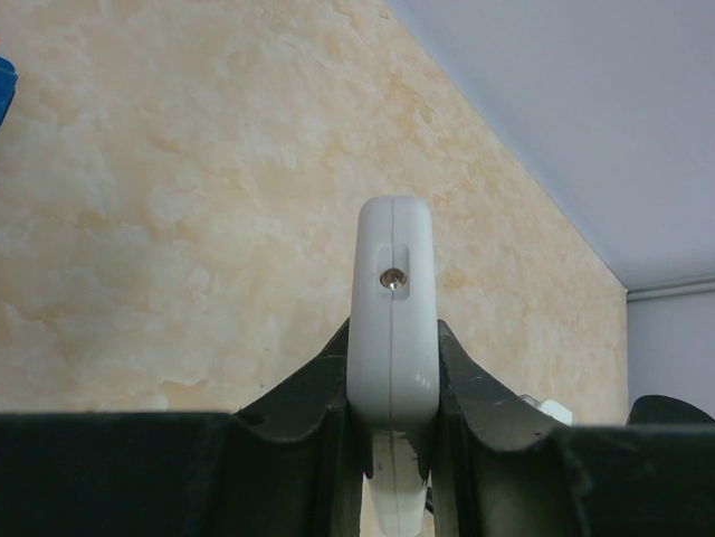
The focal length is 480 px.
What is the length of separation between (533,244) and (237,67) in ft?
1.56

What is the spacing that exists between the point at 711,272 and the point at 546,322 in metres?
0.45

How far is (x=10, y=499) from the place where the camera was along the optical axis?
3.2cm

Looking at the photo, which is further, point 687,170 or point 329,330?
point 687,170

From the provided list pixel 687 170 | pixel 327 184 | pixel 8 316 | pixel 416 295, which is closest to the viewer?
pixel 416 295

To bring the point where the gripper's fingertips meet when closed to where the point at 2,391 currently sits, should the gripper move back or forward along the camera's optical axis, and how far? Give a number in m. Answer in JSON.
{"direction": "forward", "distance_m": 0.105}

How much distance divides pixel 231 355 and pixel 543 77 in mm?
509

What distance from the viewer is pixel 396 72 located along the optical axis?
52.8cm

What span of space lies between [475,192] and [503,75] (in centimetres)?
15.8

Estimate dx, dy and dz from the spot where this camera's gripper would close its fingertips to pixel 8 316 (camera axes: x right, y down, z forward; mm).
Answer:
(-191, 5, 112)

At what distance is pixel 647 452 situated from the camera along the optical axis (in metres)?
0.03

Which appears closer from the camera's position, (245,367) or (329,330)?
(245,367)

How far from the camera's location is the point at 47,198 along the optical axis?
282 millimetres

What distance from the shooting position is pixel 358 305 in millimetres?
99

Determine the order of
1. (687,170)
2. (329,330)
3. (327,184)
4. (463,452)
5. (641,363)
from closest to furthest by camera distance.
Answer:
(463,452) < (329,330) < (327,184) < (687,170) < (641,363)

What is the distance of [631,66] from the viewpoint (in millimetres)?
549

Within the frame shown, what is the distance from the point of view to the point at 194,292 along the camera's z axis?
0.33 meters

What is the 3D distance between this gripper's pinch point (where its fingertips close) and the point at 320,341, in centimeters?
25.0

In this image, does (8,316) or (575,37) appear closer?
(8,316)

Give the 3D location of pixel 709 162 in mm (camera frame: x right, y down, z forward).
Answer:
(501, -150, 643)

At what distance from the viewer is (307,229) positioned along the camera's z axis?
1.325 ft

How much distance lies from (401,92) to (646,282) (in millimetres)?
713

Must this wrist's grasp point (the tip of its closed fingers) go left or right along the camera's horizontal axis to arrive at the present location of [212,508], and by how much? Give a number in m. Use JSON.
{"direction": "left", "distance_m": 0.023}

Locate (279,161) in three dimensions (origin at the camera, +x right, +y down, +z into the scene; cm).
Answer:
(-6.2, -8.6, 39.7)

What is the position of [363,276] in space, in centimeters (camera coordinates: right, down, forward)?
(0.1, 0.2, 10.2)

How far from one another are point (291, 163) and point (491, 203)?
313 millimetres

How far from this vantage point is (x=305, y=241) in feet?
1.31
